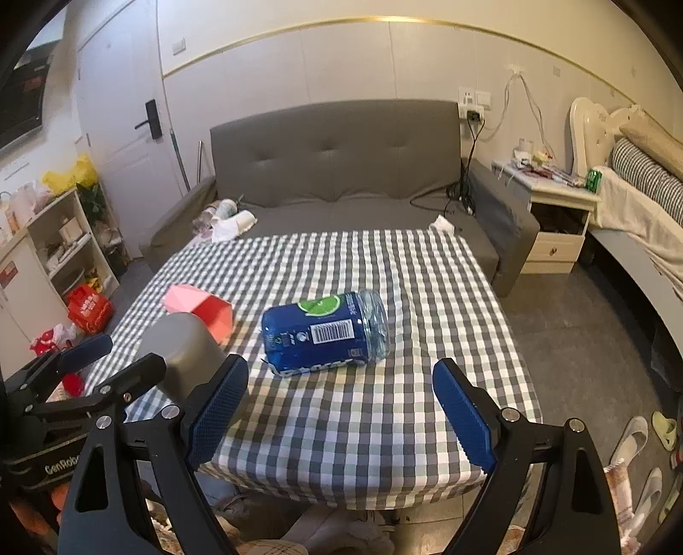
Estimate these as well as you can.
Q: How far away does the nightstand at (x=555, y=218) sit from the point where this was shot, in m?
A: 0.948 m
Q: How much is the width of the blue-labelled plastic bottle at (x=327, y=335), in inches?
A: 2.4 in
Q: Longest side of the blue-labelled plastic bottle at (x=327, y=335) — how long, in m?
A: 0.106 m
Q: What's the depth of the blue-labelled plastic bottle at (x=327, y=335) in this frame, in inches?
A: 8.5 in
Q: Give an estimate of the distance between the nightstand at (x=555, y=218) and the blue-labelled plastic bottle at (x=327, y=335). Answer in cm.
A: 135.4 cm
